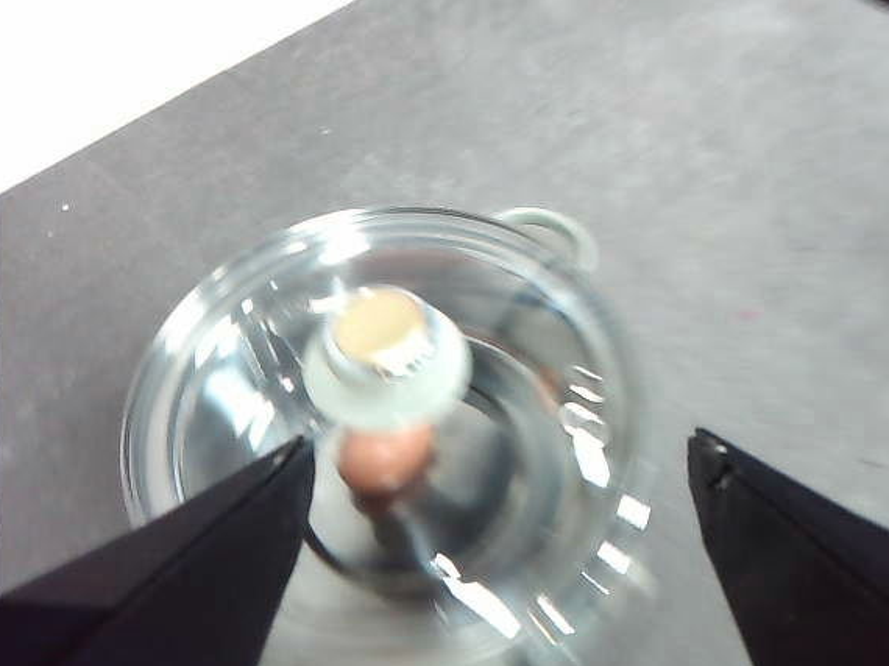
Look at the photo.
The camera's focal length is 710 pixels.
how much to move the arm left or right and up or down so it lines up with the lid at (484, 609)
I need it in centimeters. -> The offset is 0.7 cm to the left and 13.6 cm down.
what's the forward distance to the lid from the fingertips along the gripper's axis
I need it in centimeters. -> Approximately 10.7 cm.
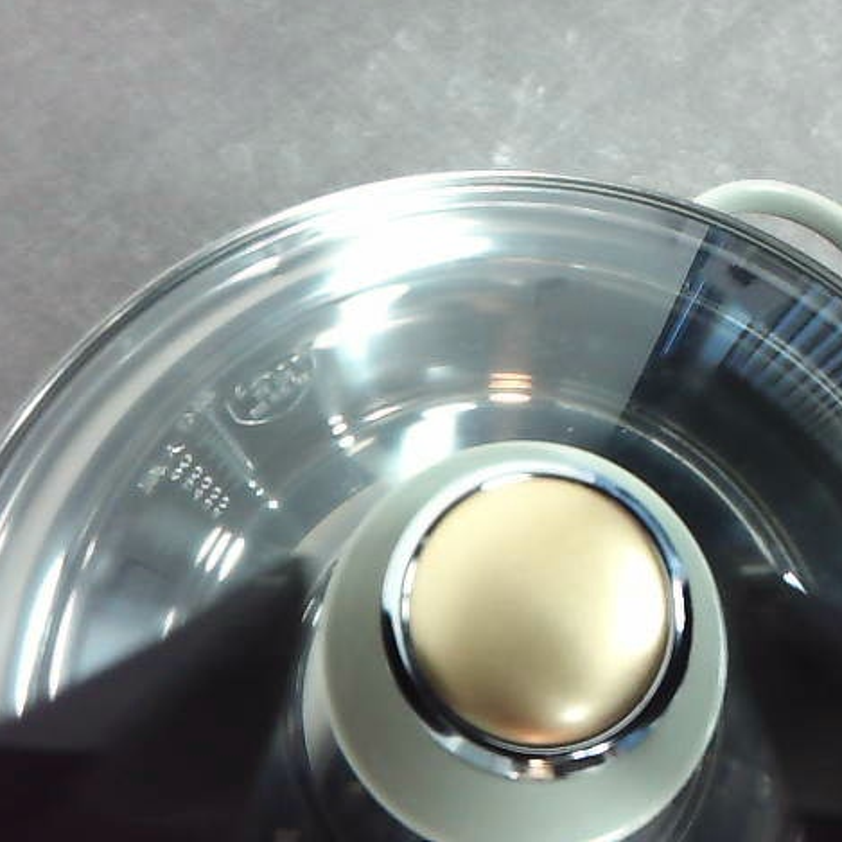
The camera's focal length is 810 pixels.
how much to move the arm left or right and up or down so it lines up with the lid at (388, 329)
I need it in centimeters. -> The offset is 3.4 cm to the left and 1.6 cm up.
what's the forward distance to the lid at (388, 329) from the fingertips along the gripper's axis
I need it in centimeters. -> Approximately 9.8 cm.
